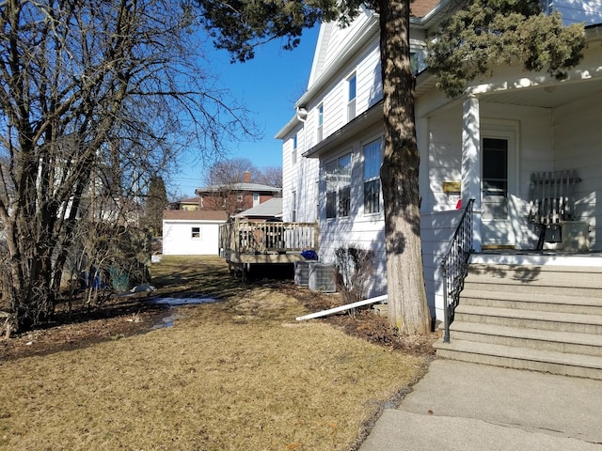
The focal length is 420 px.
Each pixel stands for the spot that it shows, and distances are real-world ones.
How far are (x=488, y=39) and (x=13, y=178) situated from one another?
282 inches

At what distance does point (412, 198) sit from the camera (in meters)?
6.00

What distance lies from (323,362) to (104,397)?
239 centimetres

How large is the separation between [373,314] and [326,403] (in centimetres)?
401

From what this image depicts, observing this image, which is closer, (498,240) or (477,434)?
(477,434)

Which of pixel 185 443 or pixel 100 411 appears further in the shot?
pixel 100 411

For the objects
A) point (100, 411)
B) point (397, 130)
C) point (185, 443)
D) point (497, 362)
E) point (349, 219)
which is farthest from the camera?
point (349, 219)

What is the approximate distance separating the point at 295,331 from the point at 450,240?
2.84m

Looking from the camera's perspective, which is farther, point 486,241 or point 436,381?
point 486,241

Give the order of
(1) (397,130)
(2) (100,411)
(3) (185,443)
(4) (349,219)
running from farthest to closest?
(4) (349,219), (1) (397,130), (2) (100,411), (3) (185,443)

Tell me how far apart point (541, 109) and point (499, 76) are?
7.65ft

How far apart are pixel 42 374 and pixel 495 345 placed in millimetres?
5262

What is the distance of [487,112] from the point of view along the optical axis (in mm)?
7844

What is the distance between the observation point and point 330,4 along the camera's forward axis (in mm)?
6168

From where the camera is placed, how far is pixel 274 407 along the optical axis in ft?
12.5

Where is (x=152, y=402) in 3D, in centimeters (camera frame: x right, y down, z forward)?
(-139, 166, 396)

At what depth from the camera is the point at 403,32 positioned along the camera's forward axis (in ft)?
19.7

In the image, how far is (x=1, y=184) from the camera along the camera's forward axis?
6.57m

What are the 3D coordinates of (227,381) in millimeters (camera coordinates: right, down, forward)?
(-788, 1660, 4504)

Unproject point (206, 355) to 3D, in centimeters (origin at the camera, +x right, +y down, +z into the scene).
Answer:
(-122, 169, 547)

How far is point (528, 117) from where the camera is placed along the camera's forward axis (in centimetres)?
809

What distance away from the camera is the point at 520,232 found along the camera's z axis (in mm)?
8086

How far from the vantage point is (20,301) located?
6445mm
